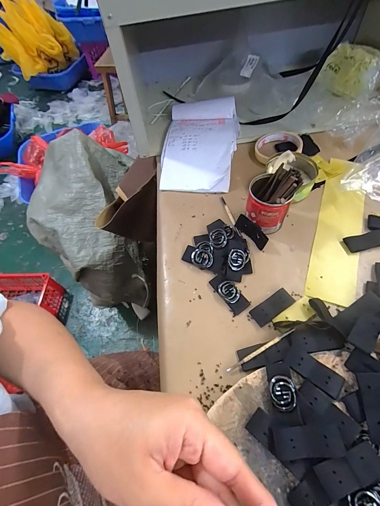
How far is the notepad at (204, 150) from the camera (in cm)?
50.4
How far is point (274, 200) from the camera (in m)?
0.35
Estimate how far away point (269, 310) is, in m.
0.34
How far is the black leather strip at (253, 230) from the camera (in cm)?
38.7
